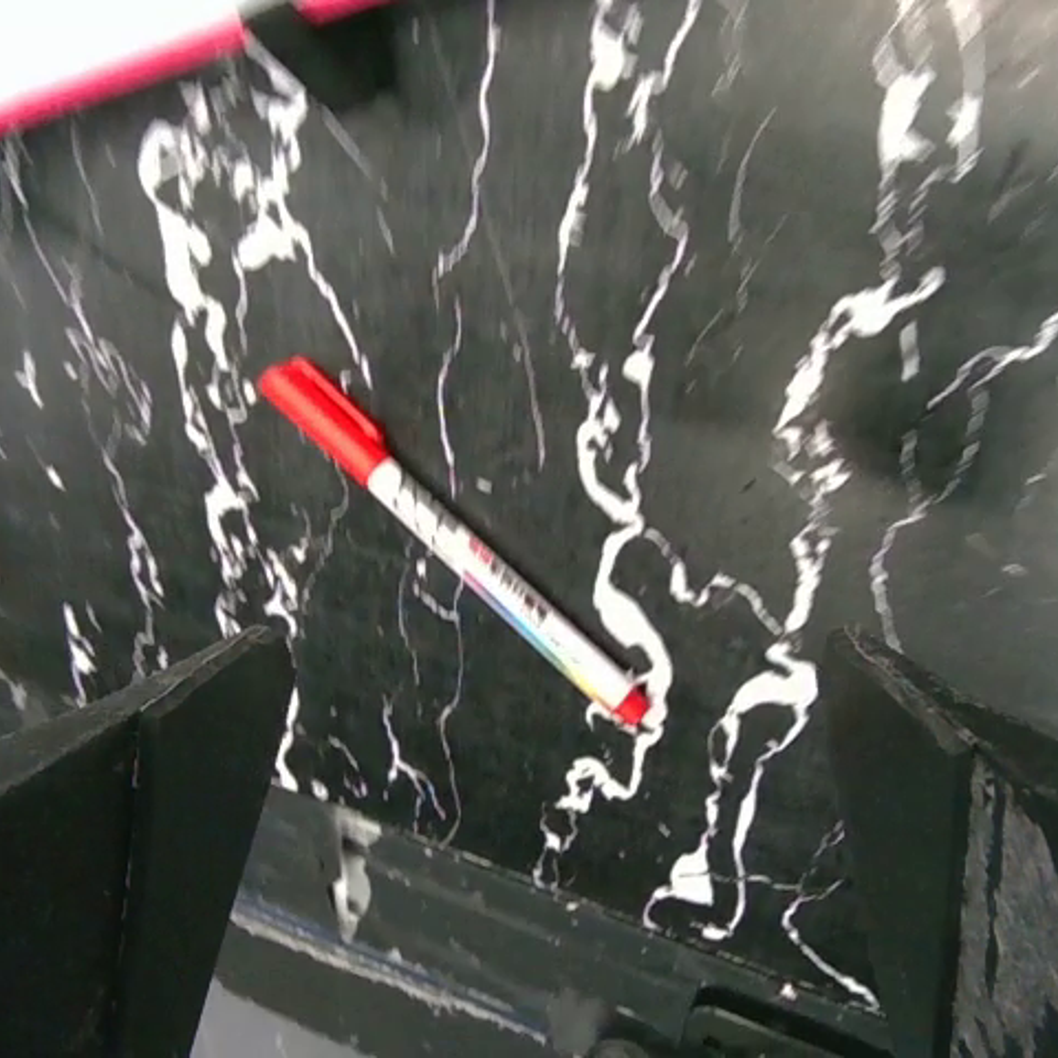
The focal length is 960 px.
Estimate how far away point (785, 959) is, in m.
0.286
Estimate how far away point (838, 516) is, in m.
0.230
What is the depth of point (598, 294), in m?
0.232
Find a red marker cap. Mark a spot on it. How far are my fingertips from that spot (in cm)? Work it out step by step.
Where the fingertips would meet: at (548, 652), depth ≈ 14.9 cm
Red marker cap: at (307, 397), depth ≈ 26.6 cm
Ahead = object depth − fingertip depth = 26.6 − 14.9 = 11.7 cm
Right of the fingertips ≈ -7.3 cm
Down from the fingertips ≈ -5.7 cm
Distance = √(ahead² + right² + down²) = √(11.7² + (-7.3)² + (-5.7)²) = 14.9 cm
